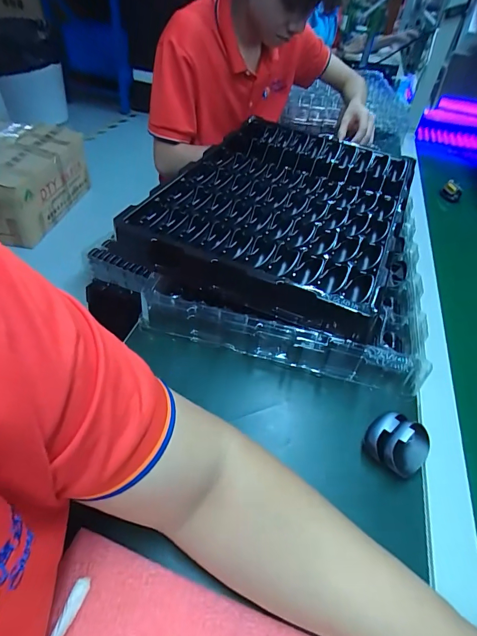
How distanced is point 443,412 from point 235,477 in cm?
26.9

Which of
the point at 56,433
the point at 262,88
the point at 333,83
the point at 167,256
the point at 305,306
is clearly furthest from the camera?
the point at 333,83

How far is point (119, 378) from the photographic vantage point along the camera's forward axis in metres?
0.209

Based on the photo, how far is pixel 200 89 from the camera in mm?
867

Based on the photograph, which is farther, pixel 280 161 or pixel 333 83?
pixel 333 83

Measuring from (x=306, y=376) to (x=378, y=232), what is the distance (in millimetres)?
261

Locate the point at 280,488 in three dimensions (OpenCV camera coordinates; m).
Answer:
(0.031, 0.124, 0.271)

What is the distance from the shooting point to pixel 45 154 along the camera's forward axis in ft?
6.142

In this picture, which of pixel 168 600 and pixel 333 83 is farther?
pixel 333 83

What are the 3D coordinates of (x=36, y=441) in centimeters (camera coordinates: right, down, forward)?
(-9.2, 5.7, 17.0)

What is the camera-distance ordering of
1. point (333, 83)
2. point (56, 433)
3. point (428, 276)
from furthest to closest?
point (333, 83), point (428, 276), point (56, 433)

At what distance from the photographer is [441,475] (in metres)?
0.365

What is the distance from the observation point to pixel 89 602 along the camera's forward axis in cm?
26.3

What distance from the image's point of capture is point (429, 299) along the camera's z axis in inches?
19.12

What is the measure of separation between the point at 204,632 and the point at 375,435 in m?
0.214

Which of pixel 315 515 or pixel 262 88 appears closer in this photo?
pixel 315 515

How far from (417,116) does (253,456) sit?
3.918ft

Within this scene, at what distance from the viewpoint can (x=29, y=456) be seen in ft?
0.560

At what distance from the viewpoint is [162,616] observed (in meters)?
0.260

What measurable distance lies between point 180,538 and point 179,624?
5.2 cm

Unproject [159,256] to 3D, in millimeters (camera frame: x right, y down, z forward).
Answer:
(-99, -77, 466)

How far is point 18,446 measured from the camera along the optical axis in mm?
164

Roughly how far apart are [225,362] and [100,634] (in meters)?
0.268
